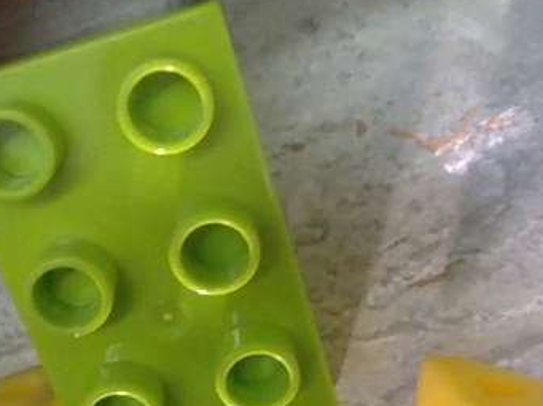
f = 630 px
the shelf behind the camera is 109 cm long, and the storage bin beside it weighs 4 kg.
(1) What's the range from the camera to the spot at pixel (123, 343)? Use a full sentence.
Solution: In this image, the depth of the spot at pixel (123, 343) is roughly 7.2 cm.
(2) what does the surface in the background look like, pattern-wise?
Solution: it's a mottled grey, stone-like surface with darker streaks and specks.
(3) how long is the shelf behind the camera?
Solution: the shelf behind the camera is 109 cm long.
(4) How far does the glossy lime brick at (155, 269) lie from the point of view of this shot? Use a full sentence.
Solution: The depth at the glossy lime brick at (155, 269) is 6.9 cm.
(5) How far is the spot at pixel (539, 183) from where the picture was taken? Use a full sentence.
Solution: The range from the camera to the spot at pixel (539, 183) is 9.1 cm.
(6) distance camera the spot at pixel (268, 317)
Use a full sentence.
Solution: The spot at pixel (268, 317) lies at roughly 7.4 cm from the camera.
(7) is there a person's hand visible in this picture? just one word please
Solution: no
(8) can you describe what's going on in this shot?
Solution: a shiny lime green toy brick with round hollow studs fills the left side of the view, sitting at a tilt. behind it is a mottled grey surface with a pale, brownish mark on the right. bits of yellow-orange poke in at the bottom corners, probably the gripper's fingers.
